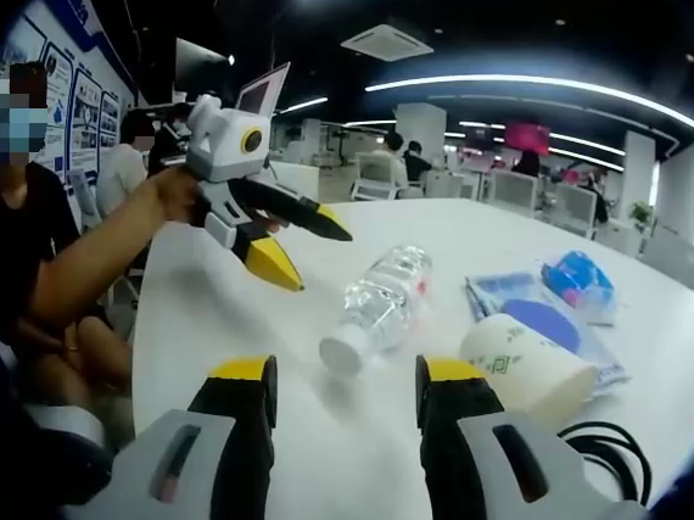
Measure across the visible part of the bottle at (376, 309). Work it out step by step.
Actual span ≈ 5.7 cm
Endpoints: (345, 292), (408, 327)
Span in pixels = √((408 - 345)² + (327 - 292)²) = 72 px
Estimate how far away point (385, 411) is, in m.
0.140
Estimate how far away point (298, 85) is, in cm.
450.2
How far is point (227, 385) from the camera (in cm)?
7.6
